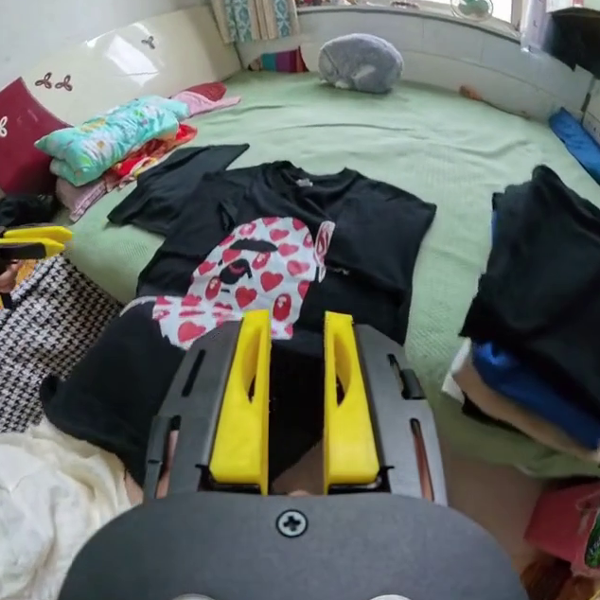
The depth of the surface at [132, 238] is 589 millimeters.
distance from the surface at [113, 304] to the surface at [369, 206] is roughly 926 millimeters
From the lens, the surface at [369, 206] is about 509 millimeters away.
Of the surface at [113, 304] and the surface at [346, 247], the camera is farther from the surface at [113, 304].
Between the surface at [464, 131] and the surface at [305, 256], the more distant from the lens is the surface at [464, 131].
